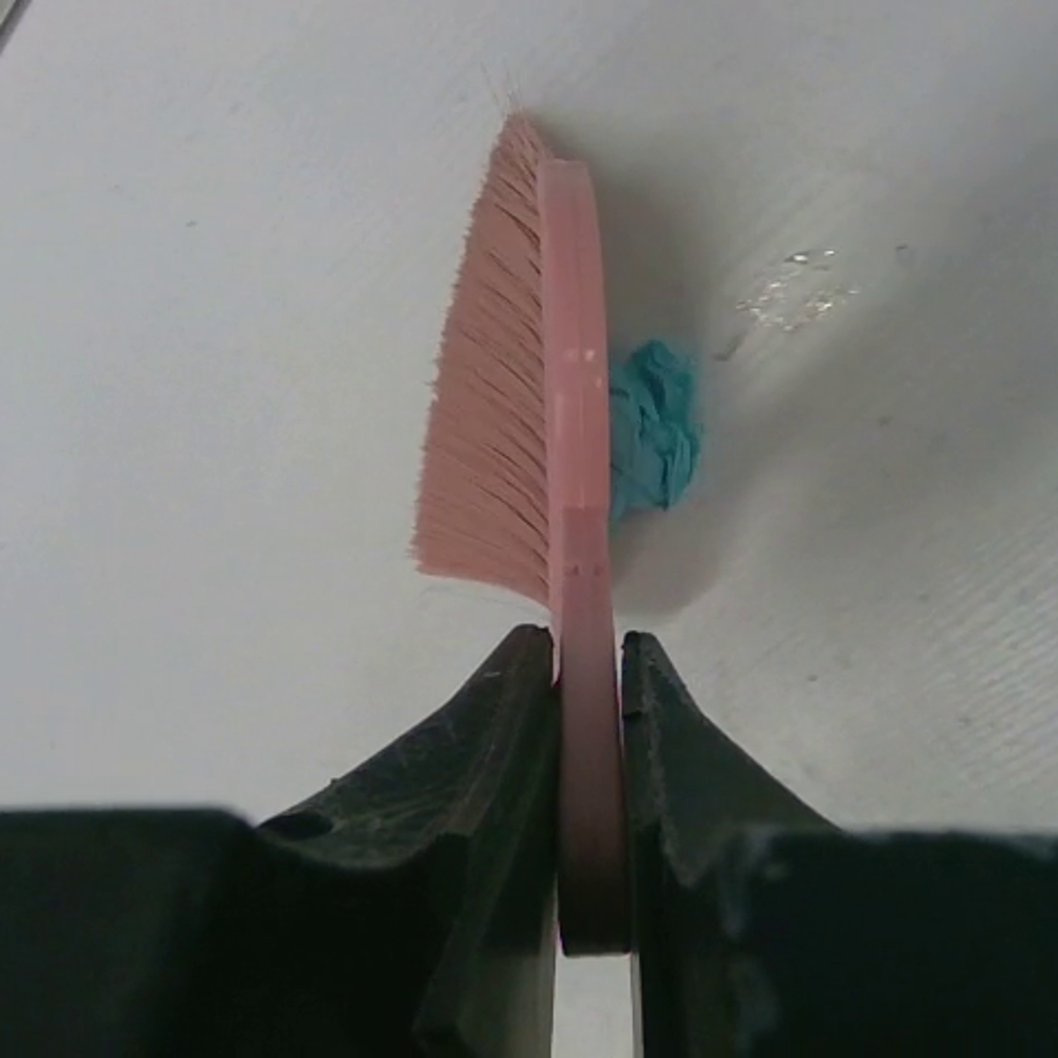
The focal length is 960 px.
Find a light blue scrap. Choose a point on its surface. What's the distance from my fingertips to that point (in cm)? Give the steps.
Where the fingertips would meet: at (592, 649), depth ≈ 14.9 cm
Light blue scrap: at (653, 375), depth ≈ 23.7 cm
Ahead = object depth − fingertip depth = 23.7 − 14.9 = 8.8 cm
Right of the fingertips ≈ 1.2 cm
Down from the fingertips ≈ -5.8 cm
Total distance = √(ahead² + right² + down²) = √(8.8² + 1.2² + (-5.8)²) = 10.6 cm
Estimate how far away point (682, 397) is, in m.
0.241
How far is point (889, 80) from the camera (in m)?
0.213
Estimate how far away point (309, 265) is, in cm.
26.5
